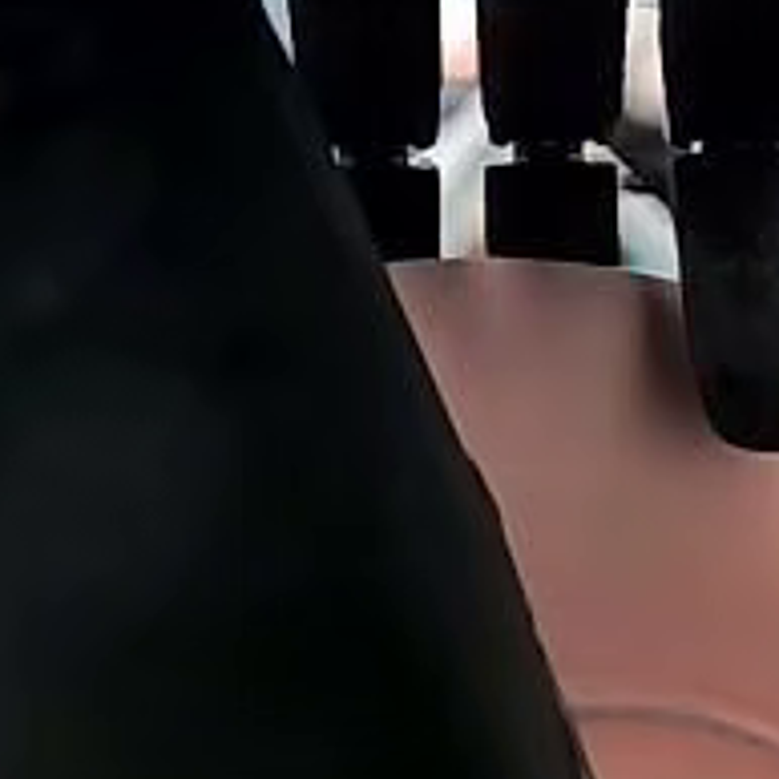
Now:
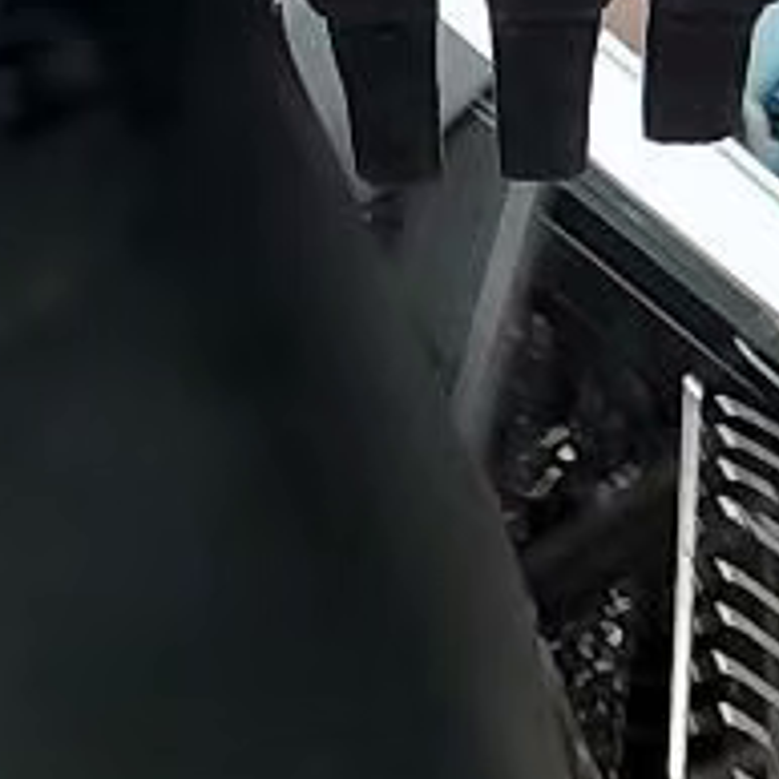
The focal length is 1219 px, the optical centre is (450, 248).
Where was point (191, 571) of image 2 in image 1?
on the gripper
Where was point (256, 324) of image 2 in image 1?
on the gripper
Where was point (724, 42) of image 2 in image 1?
on the gripper
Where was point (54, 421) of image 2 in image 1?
on the gripper
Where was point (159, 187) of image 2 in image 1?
on the gripper
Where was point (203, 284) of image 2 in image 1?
on the gripper
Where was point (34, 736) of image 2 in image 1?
on the gripper
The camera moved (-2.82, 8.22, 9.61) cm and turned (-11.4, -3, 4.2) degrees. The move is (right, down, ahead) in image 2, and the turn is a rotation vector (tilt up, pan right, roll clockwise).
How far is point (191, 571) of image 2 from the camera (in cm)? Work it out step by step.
Match in image 1: it moves with the camera, so can't triangulate
Depth by eye ≈ 5.9 cm
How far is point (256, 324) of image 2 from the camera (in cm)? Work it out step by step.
Match in image 1: it moves with the camera, so can't triangulate
Depth by eye ≈ 5.8 cm
